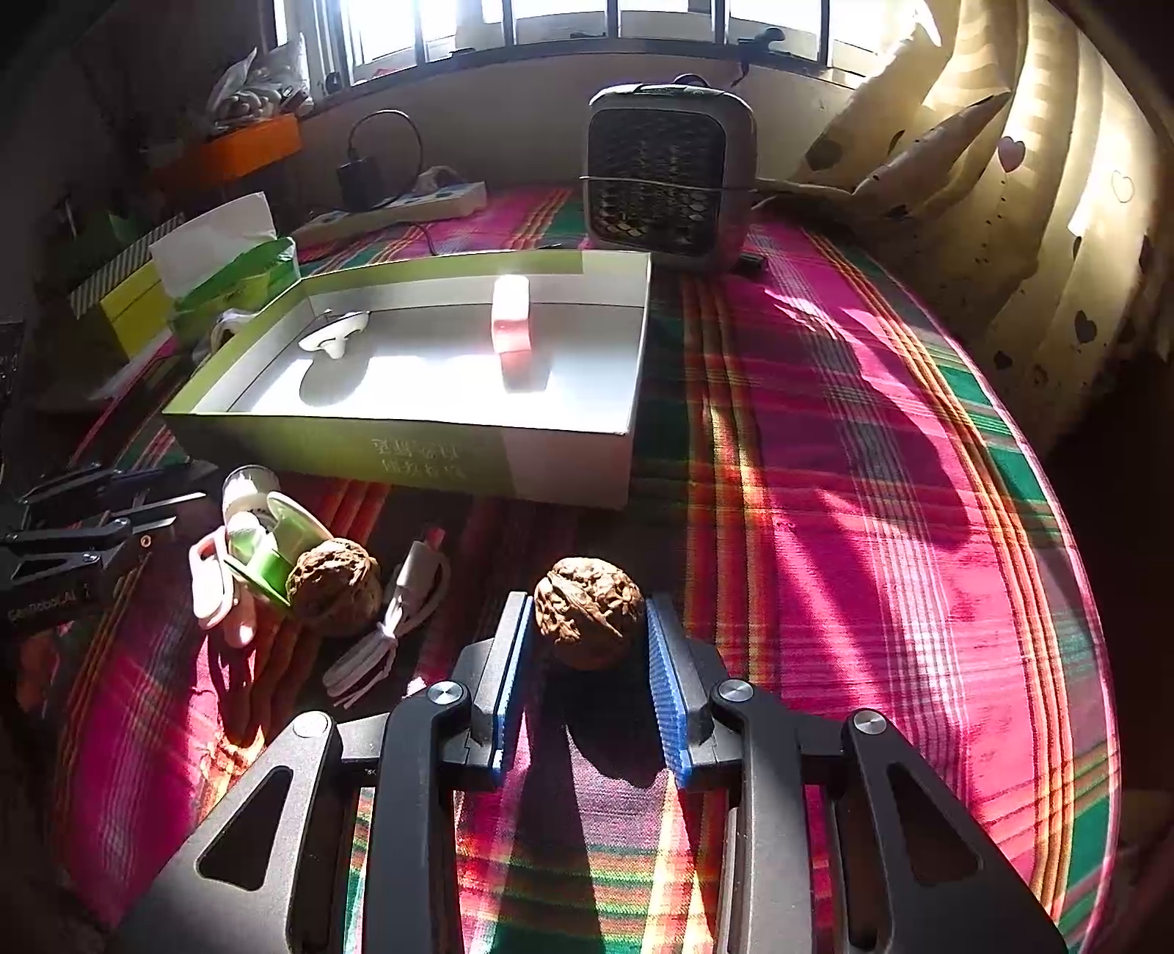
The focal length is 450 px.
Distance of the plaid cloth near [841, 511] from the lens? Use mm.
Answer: Approximately 150 millimetres.
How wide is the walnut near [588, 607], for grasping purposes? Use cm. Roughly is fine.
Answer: Approximately 3 centimetres.
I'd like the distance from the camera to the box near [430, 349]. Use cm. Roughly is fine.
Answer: Approximately 23 centimetres.
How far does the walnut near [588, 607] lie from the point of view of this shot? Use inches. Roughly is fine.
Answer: Approximately 4 inches.
